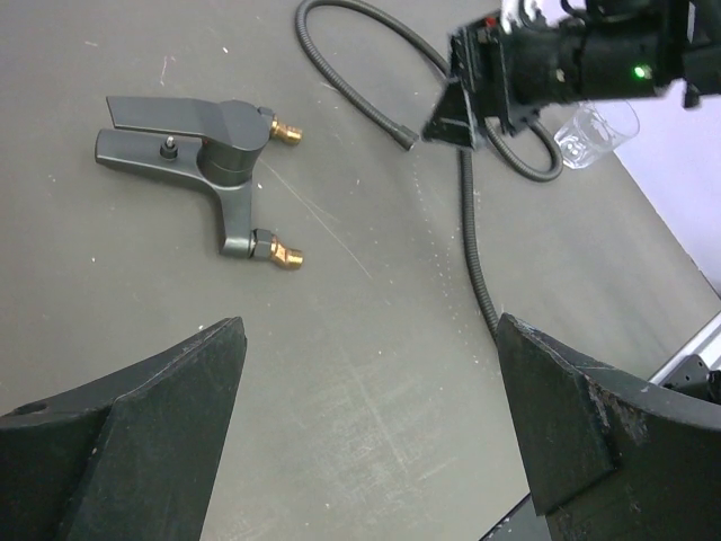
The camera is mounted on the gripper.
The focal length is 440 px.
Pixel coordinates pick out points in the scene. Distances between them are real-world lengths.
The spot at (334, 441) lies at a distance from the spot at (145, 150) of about 31 centimeters.
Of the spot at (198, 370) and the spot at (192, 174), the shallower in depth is the spot at (198, 370).
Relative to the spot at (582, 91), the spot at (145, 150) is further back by 6 centimeters.
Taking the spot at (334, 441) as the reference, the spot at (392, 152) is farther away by 16 centimeters.
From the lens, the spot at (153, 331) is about 37 centimeters away.
